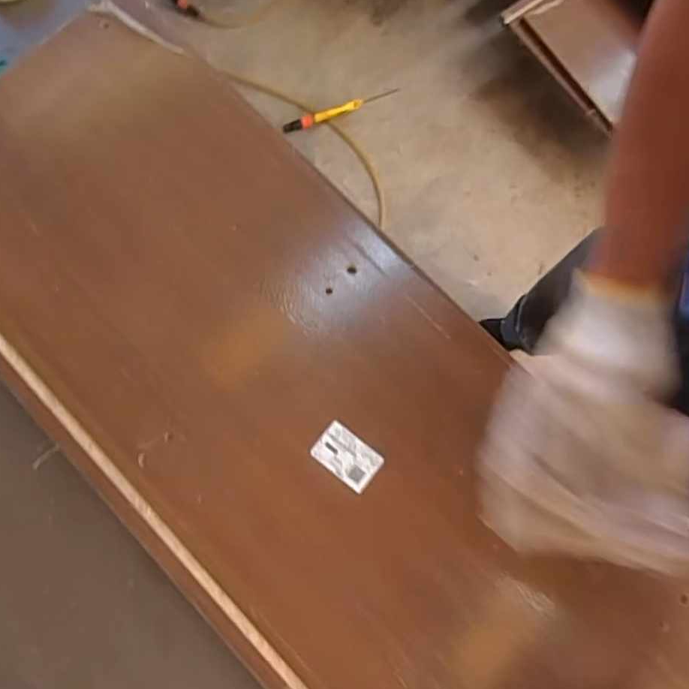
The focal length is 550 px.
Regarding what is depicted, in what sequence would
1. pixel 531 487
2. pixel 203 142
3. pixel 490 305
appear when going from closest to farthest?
pixel 531 487, pixel 203 142, pixel 490 305

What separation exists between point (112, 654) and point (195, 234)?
45.6cm

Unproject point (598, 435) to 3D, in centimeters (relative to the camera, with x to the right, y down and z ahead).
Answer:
(22.5, 8.3, 50.4)

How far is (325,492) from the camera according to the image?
0.51 metres

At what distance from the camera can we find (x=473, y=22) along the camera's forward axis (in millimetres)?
1460

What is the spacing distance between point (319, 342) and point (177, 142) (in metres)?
0.26

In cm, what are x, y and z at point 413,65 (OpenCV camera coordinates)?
(16.7, -68.5, 140.9)

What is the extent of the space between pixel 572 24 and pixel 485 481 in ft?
3.85

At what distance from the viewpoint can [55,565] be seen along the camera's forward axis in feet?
1.91

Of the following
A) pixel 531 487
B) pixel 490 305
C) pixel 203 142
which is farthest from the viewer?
pixel 490 305

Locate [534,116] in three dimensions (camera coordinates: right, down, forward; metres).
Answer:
(0.466, -0.562, 1.432)

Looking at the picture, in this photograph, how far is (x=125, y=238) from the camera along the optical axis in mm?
559

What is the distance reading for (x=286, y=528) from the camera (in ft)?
1.66

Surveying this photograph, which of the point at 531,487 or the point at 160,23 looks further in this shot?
the point at 160,23

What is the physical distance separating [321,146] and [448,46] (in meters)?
0.41

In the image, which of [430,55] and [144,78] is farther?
[430,55]

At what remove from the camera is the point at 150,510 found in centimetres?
50.2

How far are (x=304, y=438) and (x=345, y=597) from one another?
15.0 centimetres

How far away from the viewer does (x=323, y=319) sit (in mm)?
550

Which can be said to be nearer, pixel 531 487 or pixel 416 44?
pixel 531 487

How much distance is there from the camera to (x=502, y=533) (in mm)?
502

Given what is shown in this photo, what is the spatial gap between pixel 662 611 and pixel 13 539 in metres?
0.67

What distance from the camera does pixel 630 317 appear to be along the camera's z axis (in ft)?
1.60
